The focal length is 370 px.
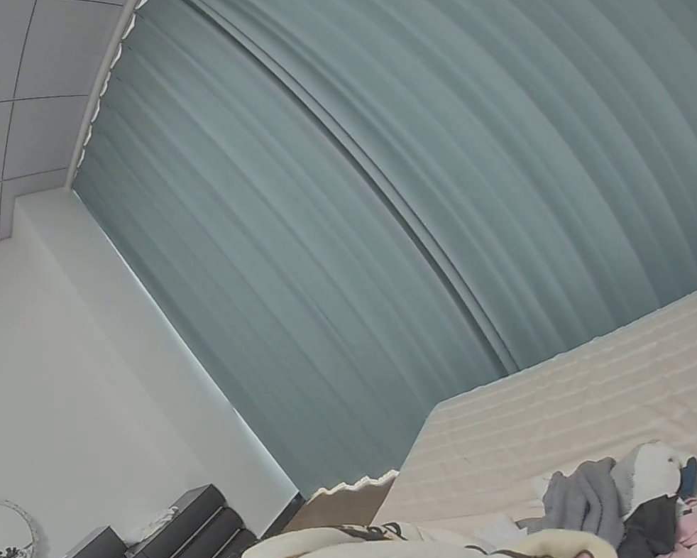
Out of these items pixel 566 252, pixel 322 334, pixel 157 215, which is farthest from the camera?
pixel 157 215

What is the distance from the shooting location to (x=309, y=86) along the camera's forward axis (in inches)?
58.75

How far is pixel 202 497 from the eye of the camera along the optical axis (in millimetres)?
1739

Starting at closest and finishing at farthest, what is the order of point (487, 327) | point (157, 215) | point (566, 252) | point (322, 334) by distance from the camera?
point (566, 252), point (487, 327), point (322, 334), point (157, 215)

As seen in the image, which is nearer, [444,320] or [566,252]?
[566,252]

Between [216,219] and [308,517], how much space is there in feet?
6.020

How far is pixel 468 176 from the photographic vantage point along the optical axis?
1.370 m

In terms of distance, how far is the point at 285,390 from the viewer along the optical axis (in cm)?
199.9

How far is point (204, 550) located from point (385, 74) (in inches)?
95.22

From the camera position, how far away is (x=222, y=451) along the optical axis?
1997 millimetres

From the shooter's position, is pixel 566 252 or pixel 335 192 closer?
pixel 566 252

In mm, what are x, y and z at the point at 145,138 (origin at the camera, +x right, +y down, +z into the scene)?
(-1089, -871, 1911)

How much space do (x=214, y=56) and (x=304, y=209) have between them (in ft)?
2.821

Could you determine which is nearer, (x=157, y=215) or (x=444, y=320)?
(x=444, y=320)

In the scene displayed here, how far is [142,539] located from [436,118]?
241.3 centimetres

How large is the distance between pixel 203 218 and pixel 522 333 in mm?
1601

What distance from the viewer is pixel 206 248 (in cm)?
195.1

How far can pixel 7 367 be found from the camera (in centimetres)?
159.3

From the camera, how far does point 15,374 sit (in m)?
1.606

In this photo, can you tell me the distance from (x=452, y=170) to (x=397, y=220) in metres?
0.278

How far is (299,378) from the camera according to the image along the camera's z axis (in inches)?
76.07

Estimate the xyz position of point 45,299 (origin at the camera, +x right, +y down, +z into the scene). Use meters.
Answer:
(-2.087, 0.017, 2.033)

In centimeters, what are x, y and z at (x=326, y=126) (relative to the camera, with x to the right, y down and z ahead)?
(-6.9, -62.2, 152.6)
